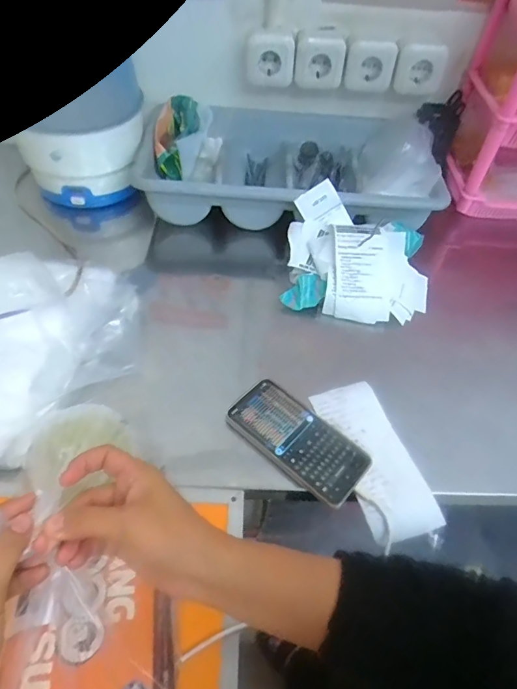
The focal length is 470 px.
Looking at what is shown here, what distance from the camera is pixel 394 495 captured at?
1.758ft

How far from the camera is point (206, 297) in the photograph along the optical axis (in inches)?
50.74

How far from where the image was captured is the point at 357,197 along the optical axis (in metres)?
0.768

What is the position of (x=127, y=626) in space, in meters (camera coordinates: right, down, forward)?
(-0.100, 0.214, 0.356)

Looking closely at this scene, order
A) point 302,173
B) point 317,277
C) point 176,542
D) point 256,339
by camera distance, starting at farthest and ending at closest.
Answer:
1. point 256,339
2. point 302,173
3. point 317,277
4. point 176,542

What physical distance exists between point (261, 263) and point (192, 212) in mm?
152

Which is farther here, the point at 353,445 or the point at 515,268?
the point at 515,268

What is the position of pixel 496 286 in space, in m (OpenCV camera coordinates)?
(0.493, -0.121, 0.970)

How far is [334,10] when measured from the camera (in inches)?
30.23

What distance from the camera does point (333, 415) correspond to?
23.28 inches

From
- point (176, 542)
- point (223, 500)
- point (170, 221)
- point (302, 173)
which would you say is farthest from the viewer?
point (302, 173)

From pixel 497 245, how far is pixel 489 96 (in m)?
0.297

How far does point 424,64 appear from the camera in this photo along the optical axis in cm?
78.8

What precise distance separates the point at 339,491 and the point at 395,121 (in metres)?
0.701

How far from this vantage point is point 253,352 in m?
1.130

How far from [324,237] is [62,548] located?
56.8cm

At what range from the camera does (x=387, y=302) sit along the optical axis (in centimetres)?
69.7

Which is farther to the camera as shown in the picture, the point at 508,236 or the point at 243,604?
the point at 508,236

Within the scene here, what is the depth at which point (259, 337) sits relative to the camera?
1112 mm

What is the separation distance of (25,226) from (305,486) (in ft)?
2.199

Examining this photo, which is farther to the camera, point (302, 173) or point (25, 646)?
point (302, 173)

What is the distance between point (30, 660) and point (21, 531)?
0.397ft

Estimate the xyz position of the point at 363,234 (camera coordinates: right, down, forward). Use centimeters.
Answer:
(15.7, -16.6, 70.3)
